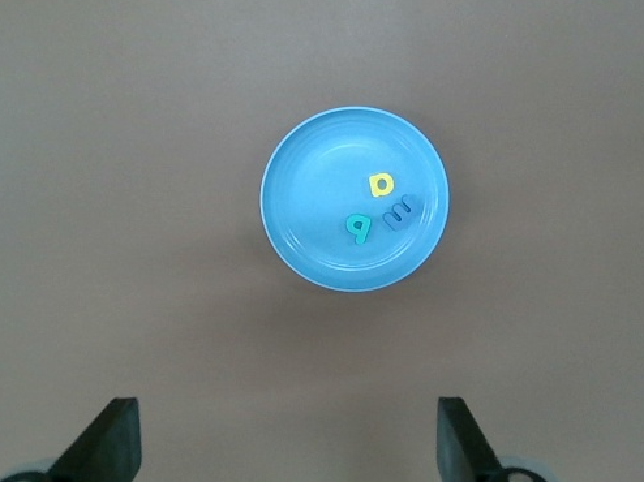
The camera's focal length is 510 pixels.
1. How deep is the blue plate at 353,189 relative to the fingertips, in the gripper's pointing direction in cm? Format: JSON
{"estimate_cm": 38}
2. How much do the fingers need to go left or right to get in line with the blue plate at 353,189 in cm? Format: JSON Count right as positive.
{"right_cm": 4}
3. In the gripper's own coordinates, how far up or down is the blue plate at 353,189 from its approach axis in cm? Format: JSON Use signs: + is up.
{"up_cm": 6}
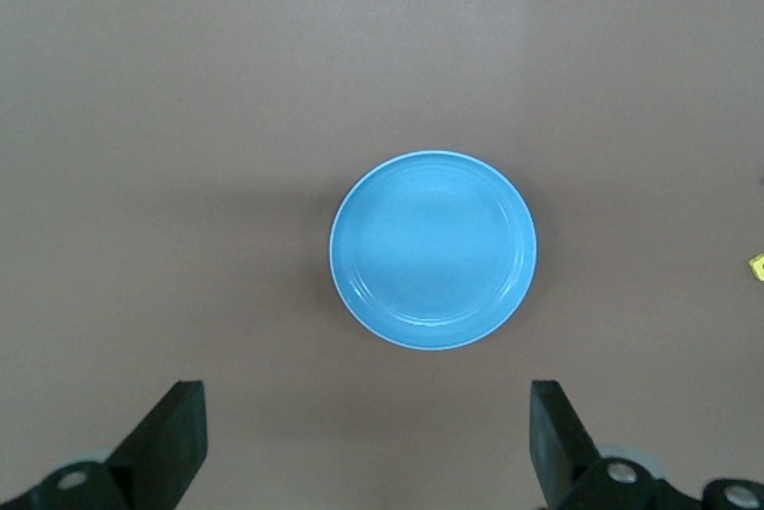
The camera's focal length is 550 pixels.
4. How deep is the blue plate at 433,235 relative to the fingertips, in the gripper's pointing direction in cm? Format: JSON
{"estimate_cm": 37}
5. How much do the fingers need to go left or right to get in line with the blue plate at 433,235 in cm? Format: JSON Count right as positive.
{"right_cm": 4}
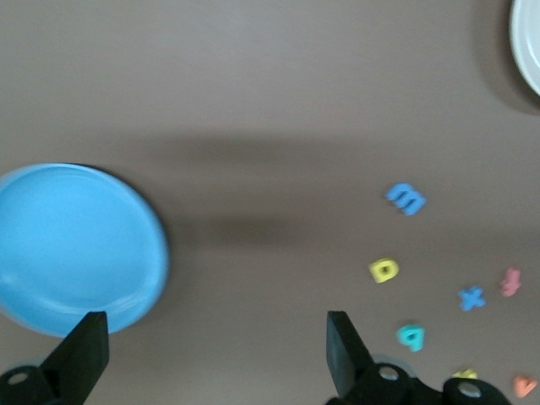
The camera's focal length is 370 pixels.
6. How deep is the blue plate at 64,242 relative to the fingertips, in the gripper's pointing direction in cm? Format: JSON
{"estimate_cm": 24}
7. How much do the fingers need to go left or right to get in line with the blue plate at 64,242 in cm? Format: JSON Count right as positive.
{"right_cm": -18}
